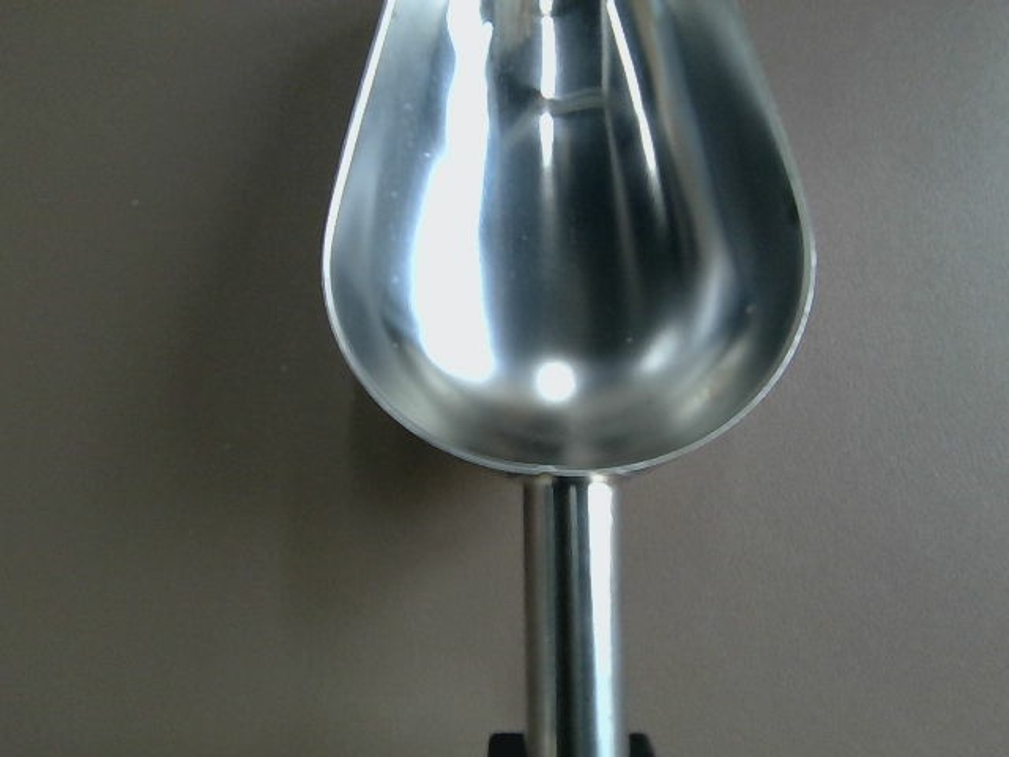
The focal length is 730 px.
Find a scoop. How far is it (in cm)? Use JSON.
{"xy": [569, 251], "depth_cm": 15.3}
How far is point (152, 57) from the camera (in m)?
0.194
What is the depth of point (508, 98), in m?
0.159
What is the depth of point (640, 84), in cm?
15.6
